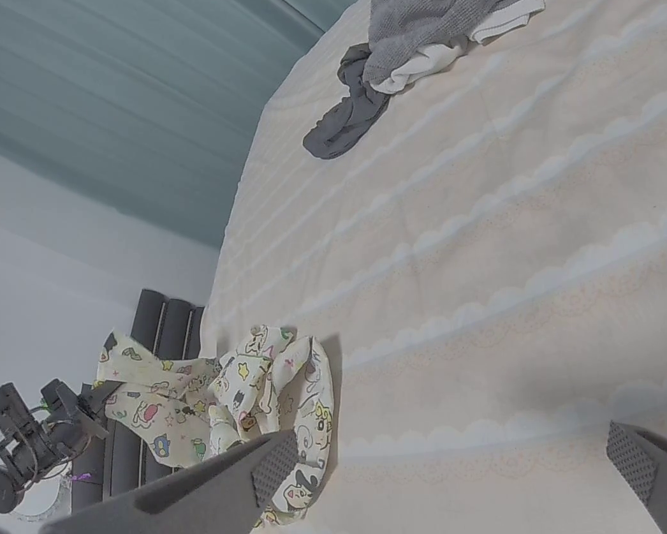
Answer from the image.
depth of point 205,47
55.1 in
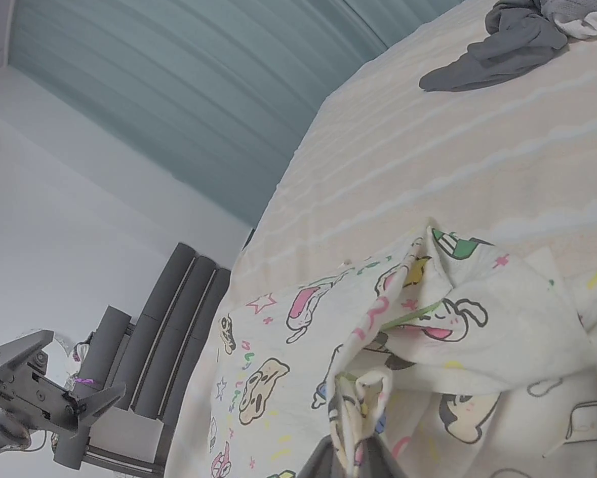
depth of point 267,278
15.5 in
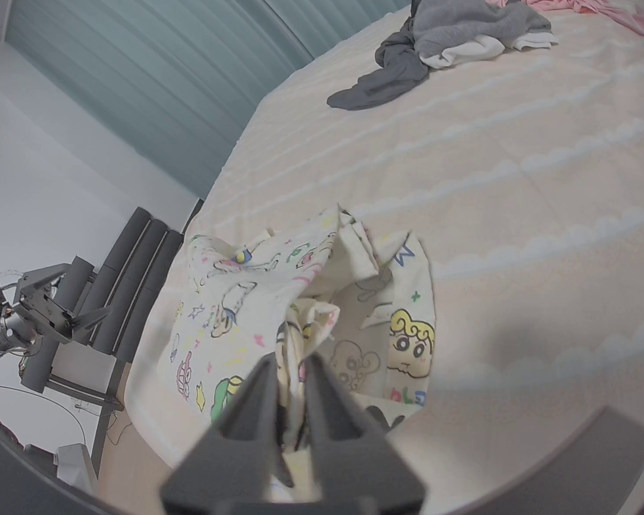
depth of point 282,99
29.6 in
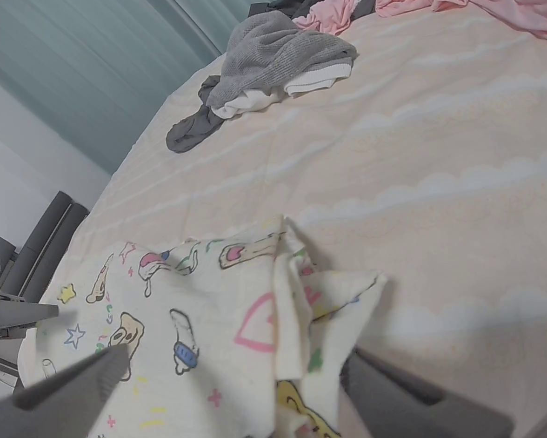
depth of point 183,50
49.2 in
